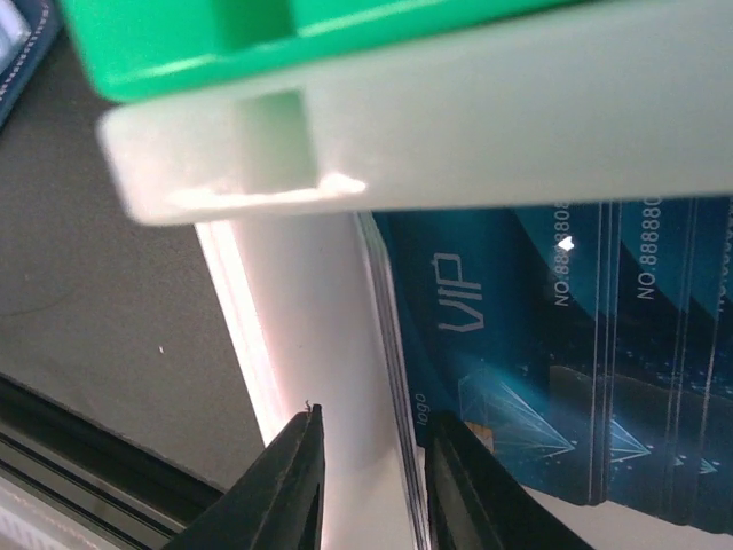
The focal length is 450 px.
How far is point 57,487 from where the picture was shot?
0.264 m

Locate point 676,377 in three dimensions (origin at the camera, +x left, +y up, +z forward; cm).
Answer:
(-6.2, -2.0, 8.8)

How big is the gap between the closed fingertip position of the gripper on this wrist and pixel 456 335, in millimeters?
32

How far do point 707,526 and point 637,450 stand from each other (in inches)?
0.93

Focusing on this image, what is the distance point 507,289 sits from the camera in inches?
3.86

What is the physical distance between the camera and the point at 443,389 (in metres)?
0.119

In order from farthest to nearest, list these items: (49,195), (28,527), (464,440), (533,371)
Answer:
(28,527)
(49,195)
(533,371)
(464,440)

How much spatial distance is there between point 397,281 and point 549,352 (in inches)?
1.52

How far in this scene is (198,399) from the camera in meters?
0.181

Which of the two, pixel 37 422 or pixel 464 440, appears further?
pixel 37 422

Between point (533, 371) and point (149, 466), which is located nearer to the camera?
point (533, 371)

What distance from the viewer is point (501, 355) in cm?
10.6

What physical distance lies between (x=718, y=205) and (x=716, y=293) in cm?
1.6

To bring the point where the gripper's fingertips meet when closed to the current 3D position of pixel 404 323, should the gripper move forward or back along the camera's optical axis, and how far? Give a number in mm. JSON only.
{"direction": "forward", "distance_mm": 22}

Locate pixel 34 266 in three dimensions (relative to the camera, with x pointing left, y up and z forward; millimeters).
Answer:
(139, 4, 189)

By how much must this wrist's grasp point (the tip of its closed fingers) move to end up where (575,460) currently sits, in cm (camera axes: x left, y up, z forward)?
(-4.8, -1.1, 1.1)

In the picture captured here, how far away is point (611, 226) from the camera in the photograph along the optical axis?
0.083m

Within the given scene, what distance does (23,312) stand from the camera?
0.206m

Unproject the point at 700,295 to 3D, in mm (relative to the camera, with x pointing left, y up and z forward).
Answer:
(-61, -3, 80)

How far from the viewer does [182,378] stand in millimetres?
180

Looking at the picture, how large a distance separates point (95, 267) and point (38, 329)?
2.56 inches

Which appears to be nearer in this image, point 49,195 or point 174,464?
point 49,195

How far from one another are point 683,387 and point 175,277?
0.149 meters

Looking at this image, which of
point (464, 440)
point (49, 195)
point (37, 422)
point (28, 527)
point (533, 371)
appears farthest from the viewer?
point (28, 527)

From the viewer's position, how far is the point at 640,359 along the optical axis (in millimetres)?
90

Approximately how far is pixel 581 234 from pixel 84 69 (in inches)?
5.88

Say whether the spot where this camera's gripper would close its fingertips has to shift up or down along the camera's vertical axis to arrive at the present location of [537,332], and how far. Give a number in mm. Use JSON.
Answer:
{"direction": "up", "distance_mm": 21}
